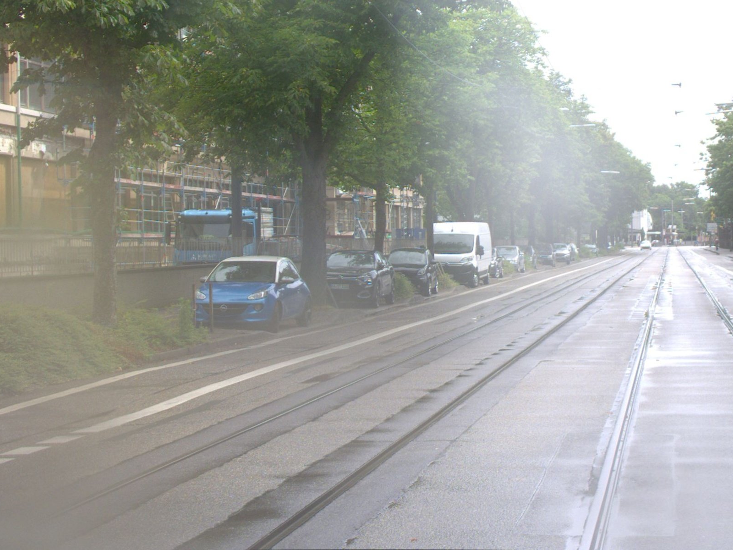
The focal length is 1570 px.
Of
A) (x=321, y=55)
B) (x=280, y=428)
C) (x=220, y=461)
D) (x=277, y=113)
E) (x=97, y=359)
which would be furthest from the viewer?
(x=277, y=113)

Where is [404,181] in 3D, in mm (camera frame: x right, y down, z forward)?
(1139, -2780, 46938)

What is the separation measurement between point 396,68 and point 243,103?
5.39m

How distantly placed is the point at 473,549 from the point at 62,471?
4.37 meters

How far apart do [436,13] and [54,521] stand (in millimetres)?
27649

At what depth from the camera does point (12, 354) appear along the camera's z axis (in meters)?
18.8

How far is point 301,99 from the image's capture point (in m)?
31.9

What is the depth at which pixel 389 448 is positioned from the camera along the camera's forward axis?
11784mm

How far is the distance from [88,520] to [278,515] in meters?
1.07

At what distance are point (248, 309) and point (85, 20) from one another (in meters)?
9.06

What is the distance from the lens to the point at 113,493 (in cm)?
976

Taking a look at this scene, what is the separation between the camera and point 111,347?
21.4 meters

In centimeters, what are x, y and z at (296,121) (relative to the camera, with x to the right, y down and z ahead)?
(-169, -365, 3762)

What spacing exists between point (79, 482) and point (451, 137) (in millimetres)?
44479

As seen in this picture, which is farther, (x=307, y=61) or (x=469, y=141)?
(x=469, y=141)

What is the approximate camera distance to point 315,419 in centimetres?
1409

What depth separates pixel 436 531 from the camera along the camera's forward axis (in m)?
8.26

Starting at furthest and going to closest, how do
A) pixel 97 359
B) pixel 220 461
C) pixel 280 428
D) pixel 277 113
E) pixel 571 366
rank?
pixel 277 113 > pixel 97 359 > pixel 571 366 > pixel 280 428 > pixel 220 461

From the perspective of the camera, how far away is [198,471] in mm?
10588

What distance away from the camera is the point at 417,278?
4611cm

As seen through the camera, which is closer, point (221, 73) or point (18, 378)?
point (18, 378)

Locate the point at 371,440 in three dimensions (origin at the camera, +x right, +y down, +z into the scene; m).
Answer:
(0.04, 1.30, 12.43)

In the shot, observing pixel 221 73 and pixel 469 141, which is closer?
pixel 221 73
